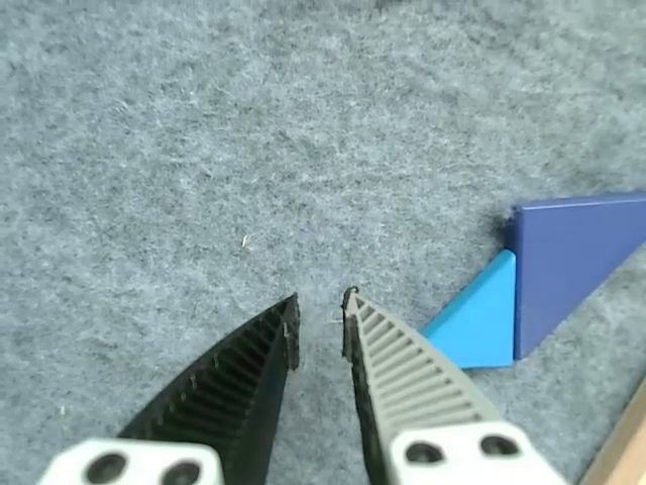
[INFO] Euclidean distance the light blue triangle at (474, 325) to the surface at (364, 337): 0.05 metres.
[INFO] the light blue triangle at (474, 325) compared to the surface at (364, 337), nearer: The surface at (364, 337).
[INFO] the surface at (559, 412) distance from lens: 0.15 metres.
